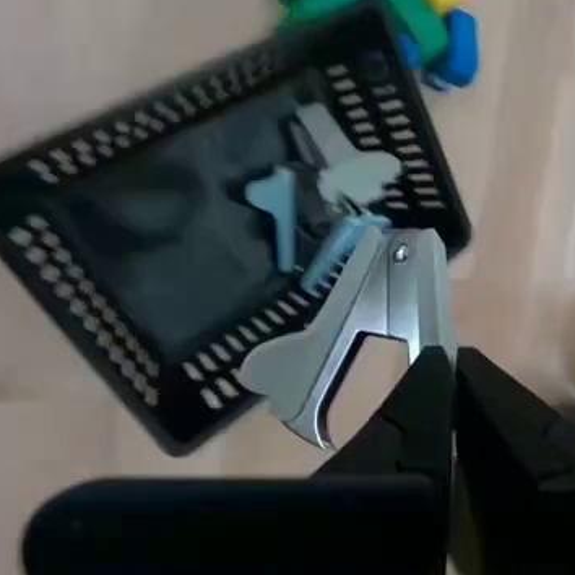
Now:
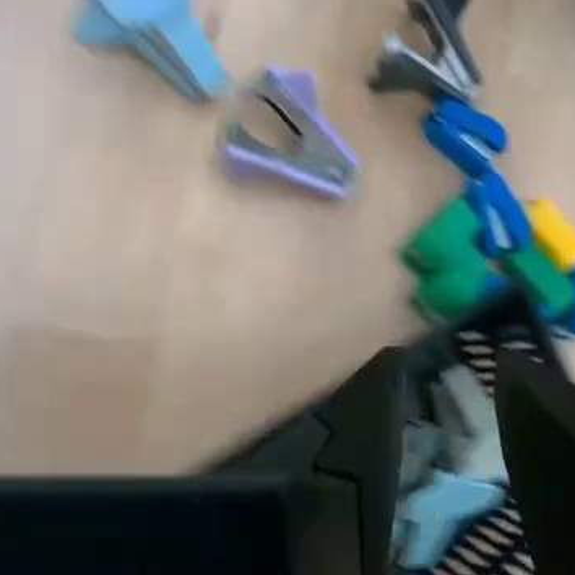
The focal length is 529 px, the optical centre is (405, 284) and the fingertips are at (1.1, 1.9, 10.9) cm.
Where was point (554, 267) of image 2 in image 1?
[426, 3]
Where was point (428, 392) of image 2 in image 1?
[289, 133]
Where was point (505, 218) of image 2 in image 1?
out of view
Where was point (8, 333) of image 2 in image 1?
out of view
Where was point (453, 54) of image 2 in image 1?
out of view
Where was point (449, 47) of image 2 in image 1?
out of view
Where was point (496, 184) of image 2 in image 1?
out of view
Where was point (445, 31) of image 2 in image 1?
out of view
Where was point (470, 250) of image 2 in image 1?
out of view
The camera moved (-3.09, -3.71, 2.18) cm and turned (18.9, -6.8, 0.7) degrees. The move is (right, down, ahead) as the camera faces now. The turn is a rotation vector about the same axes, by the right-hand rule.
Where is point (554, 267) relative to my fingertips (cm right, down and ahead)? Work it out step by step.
Same point in image 1: (426, 3)
Lens distortion: small
Without the rotation = (426, 3) rotated by (-18.9, 6.8, -0.7) degrees = (482, 197)
Parallax in x = 482 - 554 = -72 px
Pixels from centre = 482 - 405 = 77 px
Depth = (focal length × move right - pixels from centre × move ahead) / parallax = (529 × (-3.09) - 77 × 2.18) / (-72) = (-1634.61 - 167.86) / (-72) = -1802.47 / (-72) = 25.0 cm
Right of the camera = (x - centre x) × depth / focal length = (554 - 405) × 25.0 / 529 = 7.0 cm
Down from the camera = (y - centre y) × depth / focal length = (267 - 284) × 25.0 / 529 = -0.8 cm
Offset = (right, down, depth) - fingertips = (7.0, -0.8, 25.0) - (1.1, 1.9, 10.9) = (5.9, -2.7, 14.1) cm
Would the fingertips close on that exact spot? no
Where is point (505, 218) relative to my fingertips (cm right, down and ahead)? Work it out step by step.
Same point in image 1: out of view, so can't triangulate
Estimated depth ≈ 24.8 cm
Right of the camera = (x - centre x) × depth / focal length = (505 - 405) × 24.8 / 529 = 4.7 cm
Down from the camera = (y - centre y) × depth / focal length = (218 - 284) × 24.8 / 529 = -3.1 cm
Offset = (right, down, depth) - fingertips = (4.7, -3.1, 24.8) - (1.1, 1.9, 10.9) = (3.6, -5.0, 13.9) cm
Would the fingertips close on that exact spot? no
